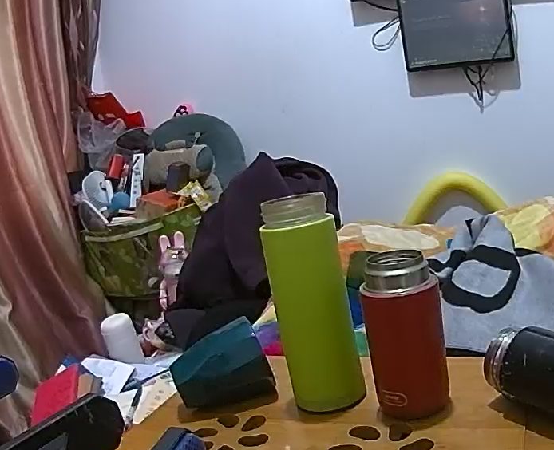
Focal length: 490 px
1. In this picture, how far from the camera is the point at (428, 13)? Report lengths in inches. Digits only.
64.6
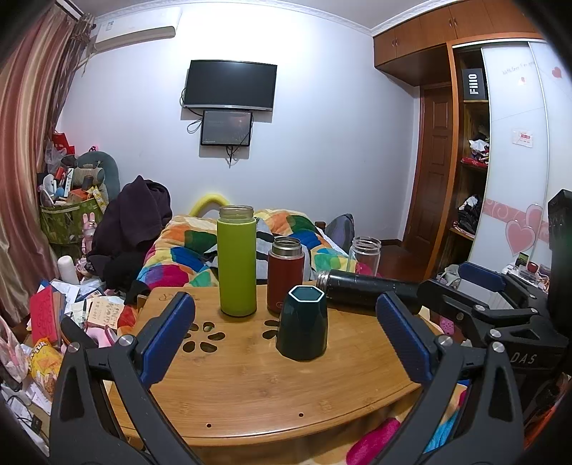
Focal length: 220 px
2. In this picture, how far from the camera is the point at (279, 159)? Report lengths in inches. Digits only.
72.8
